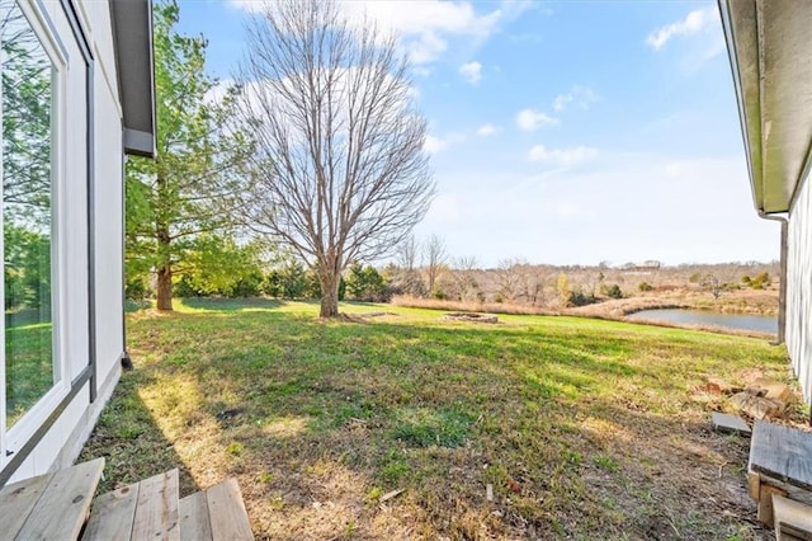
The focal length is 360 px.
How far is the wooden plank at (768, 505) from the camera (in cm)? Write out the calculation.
Edges: (775, 486), (759, 522)
True size: about 21.0 cm
Size in the image = sqrt((775 - 759)^2 + (522 - 486)^2) = 39 px
Distance from the camera = focal length * true size / size in the image = 360 * 21.0 / 39 = 193.8 cm
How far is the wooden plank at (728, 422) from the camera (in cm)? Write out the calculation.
Edges: (710, 420), (750, 427)
True size: about 36.1 cm
Size in the image = sqrt((750 - 710)^2 + (427 - 420)^2) = 41 px
Distance from the camera = focal length * true size / size in the image = 360 * 36.1 / 41 = 317.0 cm
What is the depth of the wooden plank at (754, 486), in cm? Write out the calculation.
Edges: (753, 472), (756, 501)
True size: about 16.2 cm
Size in the image = sqrt((756 - 753)^2 + (501 - 472)^2) = 29 px
Distance from the camera = focal length * true size / size in the image = 360 * 16.2 / 29 = 201.1 cm
